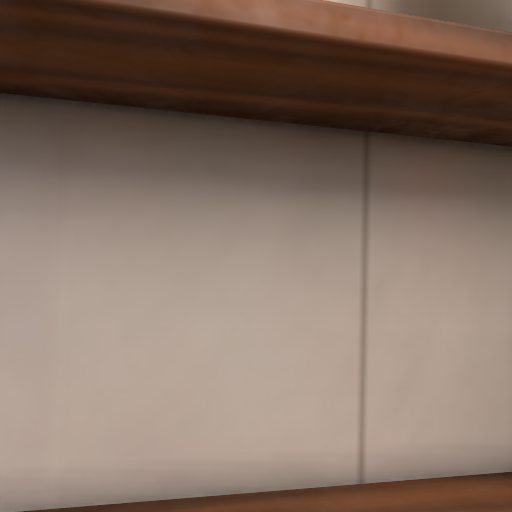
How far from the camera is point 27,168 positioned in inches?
14.66

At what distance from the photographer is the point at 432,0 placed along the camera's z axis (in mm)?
464

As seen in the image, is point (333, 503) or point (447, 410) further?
point (447, 410)

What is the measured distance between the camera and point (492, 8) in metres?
0.479

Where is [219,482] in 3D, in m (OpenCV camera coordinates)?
(-0.035, 0.218, 0.397)

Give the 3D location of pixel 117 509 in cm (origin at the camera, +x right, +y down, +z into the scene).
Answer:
(-12.4, 22.7, 36.8)

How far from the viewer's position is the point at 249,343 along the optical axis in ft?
1.337

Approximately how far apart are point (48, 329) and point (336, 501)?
0.313m

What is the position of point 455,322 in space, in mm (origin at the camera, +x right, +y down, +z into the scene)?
(220, 73, 455)

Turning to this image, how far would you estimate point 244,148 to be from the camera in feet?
1.357

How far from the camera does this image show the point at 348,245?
0.432 metres

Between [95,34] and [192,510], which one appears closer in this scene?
[95,34]

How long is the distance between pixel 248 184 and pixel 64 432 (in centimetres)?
28.7

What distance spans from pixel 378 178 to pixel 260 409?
0.270m

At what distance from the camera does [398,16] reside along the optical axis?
0.285 meters

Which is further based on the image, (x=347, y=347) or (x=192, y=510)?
(x=347, y=347)

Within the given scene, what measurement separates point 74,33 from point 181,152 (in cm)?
14.4

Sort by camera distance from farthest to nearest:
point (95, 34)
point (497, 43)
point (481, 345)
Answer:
point (481, 345) → point (497, 43) → point (95, 34)

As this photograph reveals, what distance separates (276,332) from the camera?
0.413m

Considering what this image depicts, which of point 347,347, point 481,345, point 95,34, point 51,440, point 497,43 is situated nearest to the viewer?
point 95,34

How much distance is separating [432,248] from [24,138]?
16.65 inches

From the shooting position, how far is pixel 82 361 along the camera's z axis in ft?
1.233

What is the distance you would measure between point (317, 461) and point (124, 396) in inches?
8.00
